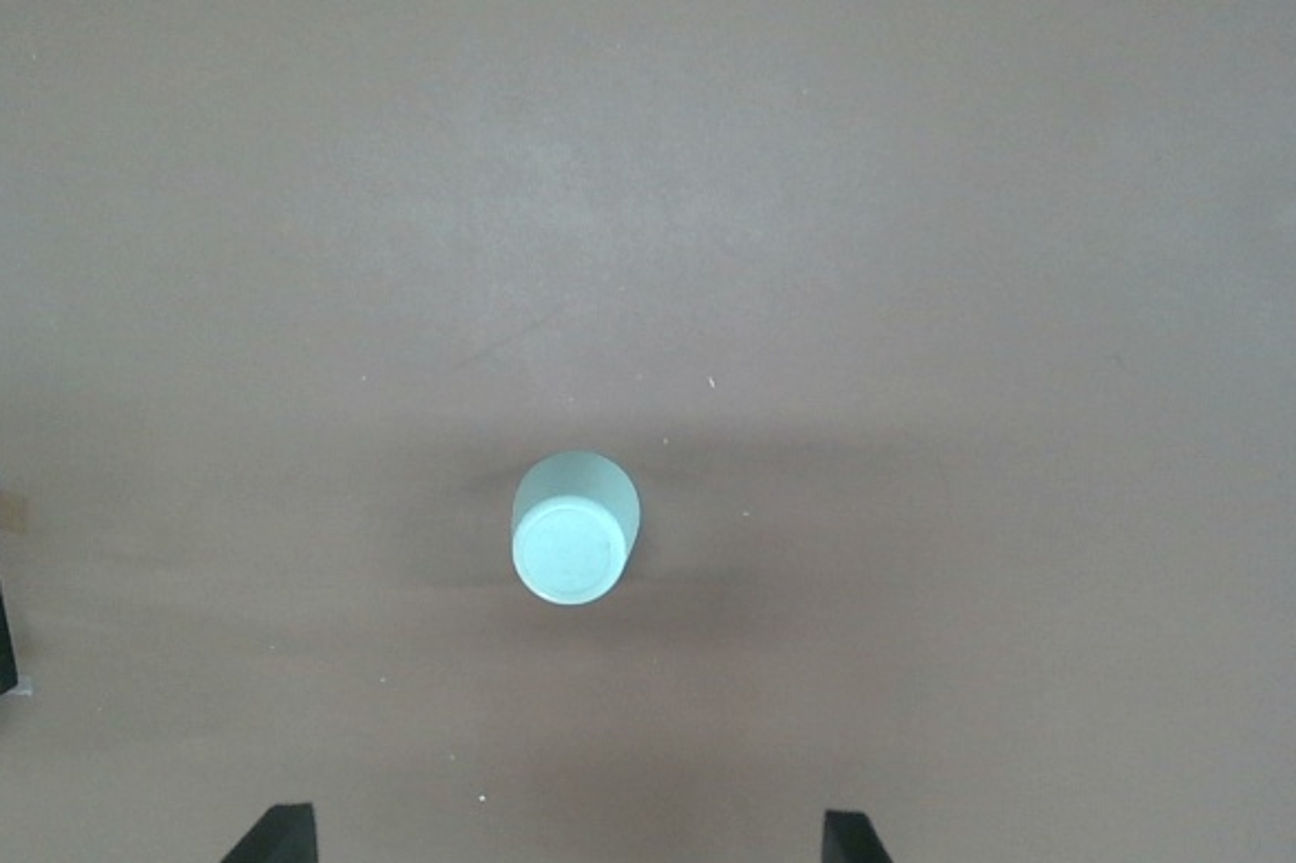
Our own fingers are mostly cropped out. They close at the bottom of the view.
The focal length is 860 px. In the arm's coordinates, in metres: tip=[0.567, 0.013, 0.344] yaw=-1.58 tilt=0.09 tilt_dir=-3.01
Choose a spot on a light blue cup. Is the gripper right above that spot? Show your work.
Light blue cup: at (576, 503)
Spot straight below the gripper: (599, 532)
Offset right in the image ≈ -0.011 m
Offset up in the image ≈ 0.015 m
Image right, in the arm's axes = (cos(yaw), sin(yaw)) = (cos(-1.58), sin(-1.58)) = (-0.009, -1.000)
Image up, in the arm's axes = (-sin(yaw), cos(yaw)) = (1.000, -0.009)
Move = offset right × image right + offset up × image up = -0.011 × (-0.009, -1.000) + 0.015 × (1.000, -0.009) = (0.015, 0.011) m
New position = tip + move = (0.567, 0.013) + (0.015, 0.011) = (0.582, 0.024) m
Distance to move = √(0.015² + 0.011²) = 0.019 m
Lined up (within 0.02 m)? 0.019 < 0.02, so yes
